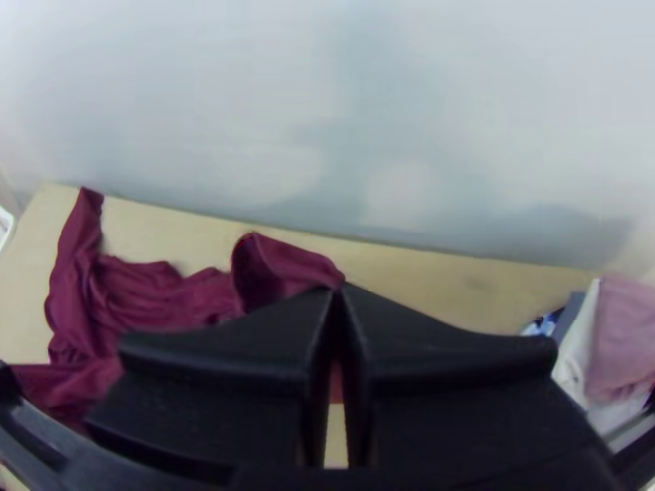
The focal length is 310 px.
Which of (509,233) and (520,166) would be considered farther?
(509,233)

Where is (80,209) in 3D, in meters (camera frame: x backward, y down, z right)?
(-0.418, -0.047, -0.433)

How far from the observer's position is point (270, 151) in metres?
0.366

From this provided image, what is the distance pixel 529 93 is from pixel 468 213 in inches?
7.68

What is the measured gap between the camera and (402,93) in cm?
27.6

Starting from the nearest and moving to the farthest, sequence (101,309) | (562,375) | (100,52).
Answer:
(562,375), (100,52), (101,309)

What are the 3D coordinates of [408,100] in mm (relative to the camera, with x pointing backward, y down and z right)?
(-282, -144, 81)

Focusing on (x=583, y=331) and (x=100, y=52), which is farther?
(x=100, y=52)

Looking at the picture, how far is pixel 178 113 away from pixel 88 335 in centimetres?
30.9

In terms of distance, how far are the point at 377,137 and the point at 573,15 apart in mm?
256

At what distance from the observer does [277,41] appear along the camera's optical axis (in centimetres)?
24.6

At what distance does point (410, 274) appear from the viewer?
1.273ft

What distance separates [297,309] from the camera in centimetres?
7.5

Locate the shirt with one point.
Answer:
[280, 265]

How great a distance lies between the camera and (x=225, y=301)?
345 mm

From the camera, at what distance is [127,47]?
9.89 inches

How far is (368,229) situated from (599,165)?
1.159 feet

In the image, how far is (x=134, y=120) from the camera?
0.345m
